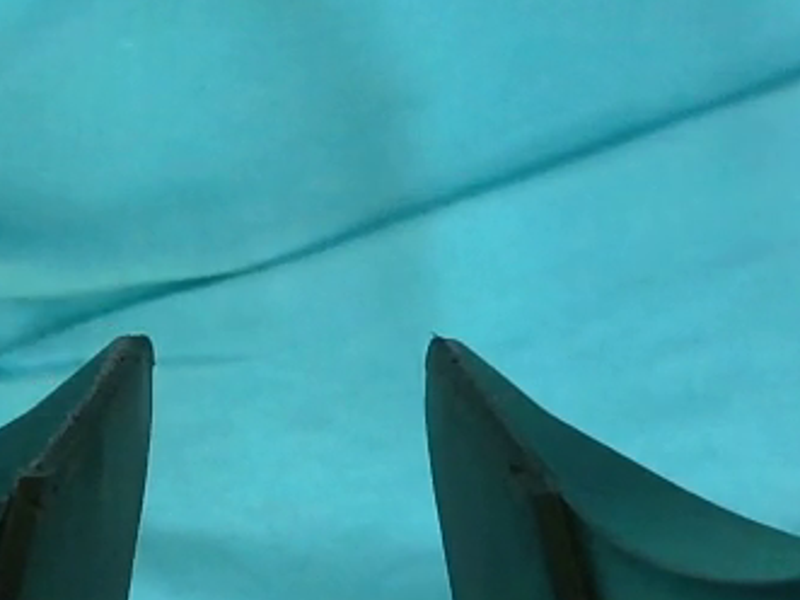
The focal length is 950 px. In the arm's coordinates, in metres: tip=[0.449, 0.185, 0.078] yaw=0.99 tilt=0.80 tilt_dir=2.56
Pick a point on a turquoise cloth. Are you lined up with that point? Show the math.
Turquoise cloth: at (644, 78)
Going straight down, the gripper lands at: (289, 307)
Error right in the image ≈ 0.078 m
Error up in the image ≈ 0.050 m
Image right, in the arm's axes = (cos(yaw), sin(yaw)) = (cos(0.99), sin(0.99)) = (0.549, 0.836)
Image up, in the arm's axes = (-sin(yaw), cos(yaw)) = (-0.836, 0.549)
Move = error right * image right + error up * image up = 0.078 * (0.549, 0.836) + 0.050 * (-0.836, 0.549) = (0.001, 0.093) m
Target = tip + move = (0.449, 0.185) + (0.001, 0.093) = (0.450, 0.278) m
Distance to move = sqrt(0.001^2 + 0.093^2) = 0.093 m
Lined up (within 0.02 m)? 0.093 >= 0.02, so no
